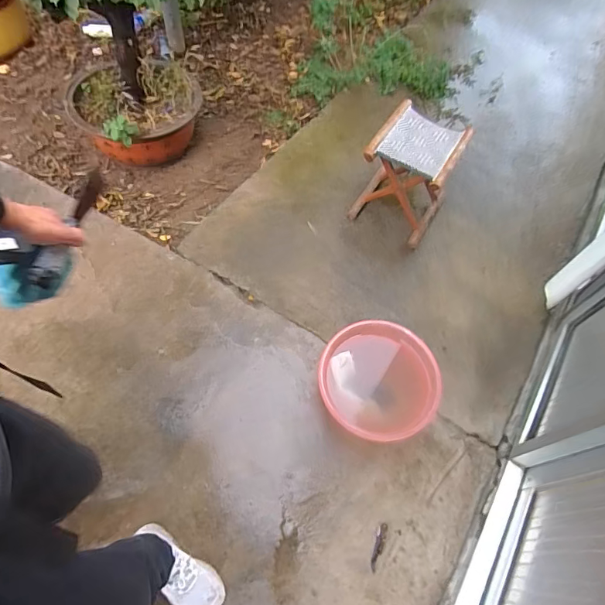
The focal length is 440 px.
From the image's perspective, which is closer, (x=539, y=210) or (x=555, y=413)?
(x=555, y=413)

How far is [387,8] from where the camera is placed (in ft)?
7.400

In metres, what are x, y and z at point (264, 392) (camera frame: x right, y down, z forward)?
(-0.109, 0.257, 1.256)

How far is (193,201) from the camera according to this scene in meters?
1.623

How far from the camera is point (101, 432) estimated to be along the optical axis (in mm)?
1172

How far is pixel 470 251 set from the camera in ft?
5.110

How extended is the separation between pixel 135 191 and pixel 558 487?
1582mm

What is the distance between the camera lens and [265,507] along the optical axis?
1120mm

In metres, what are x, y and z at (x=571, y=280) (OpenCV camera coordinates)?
(0.829, -0.068, 1.356)

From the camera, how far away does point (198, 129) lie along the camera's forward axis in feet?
5.876

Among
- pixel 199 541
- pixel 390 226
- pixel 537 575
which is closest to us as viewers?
pixel 537 575

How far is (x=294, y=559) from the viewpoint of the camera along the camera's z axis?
106.8 centimetres

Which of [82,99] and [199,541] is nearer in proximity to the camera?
[199,541]

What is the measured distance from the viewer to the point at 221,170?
1.709 metres

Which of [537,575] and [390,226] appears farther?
[390,226]

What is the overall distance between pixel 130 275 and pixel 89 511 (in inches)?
26.57

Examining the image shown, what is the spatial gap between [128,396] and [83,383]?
13.1 cm

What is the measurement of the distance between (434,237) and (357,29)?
1308 millimetres

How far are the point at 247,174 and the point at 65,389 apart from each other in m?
0.981

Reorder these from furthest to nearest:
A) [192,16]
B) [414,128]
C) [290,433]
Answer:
[192,16]
[414,128]
[290,433]

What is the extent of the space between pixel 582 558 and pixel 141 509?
0.959 meters

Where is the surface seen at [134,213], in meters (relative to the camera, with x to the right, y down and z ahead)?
(-0.602, -0.320, 1.574)

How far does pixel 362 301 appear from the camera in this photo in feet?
4.689
